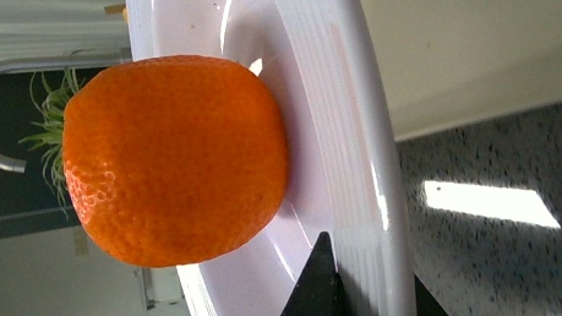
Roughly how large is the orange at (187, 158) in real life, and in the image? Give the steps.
Real size ≈ 6.5 cm
Edges: (65, 176), (285, 144)
Apparent size = √((285 − 65)² + (176 − 144)²) = 222 px
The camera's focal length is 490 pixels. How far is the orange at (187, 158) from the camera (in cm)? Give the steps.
Distance = focal length × real size ÷ apparent size = 490 × 6.5 ÷ 222 = 14.3 cm
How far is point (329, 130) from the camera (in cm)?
7.5
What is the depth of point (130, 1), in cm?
21.2
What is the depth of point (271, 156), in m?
0.150
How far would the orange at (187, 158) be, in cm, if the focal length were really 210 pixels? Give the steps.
Distance = focal length × real size ÷ apparent size = 210 × 6.5 ÷ 222 = 6.1 cm
